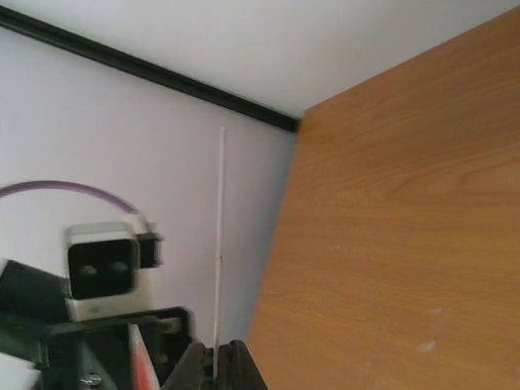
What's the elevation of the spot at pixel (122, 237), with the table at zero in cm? 34.2 centimeters
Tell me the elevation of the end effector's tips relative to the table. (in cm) 32.7 centimeters
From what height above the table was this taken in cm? 36.6 centimeters
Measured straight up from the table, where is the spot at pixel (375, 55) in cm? 3.5 centimeters
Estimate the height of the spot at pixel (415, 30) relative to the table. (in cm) 3.9 centimeters
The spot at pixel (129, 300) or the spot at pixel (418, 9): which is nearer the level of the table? The spot at pixel (418, 9)
